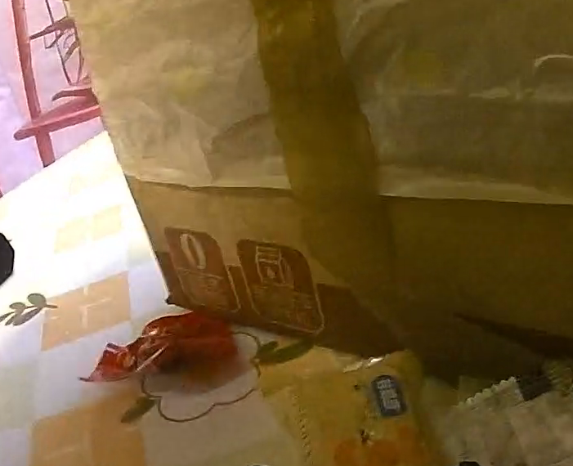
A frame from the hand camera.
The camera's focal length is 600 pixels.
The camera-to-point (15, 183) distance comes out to ninety-nine centimetres.
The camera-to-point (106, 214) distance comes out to forty-three centimetres.
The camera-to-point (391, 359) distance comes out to twenty centimetres.
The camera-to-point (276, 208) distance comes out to twenty-two centimetres.
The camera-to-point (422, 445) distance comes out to sixteen centimetres.
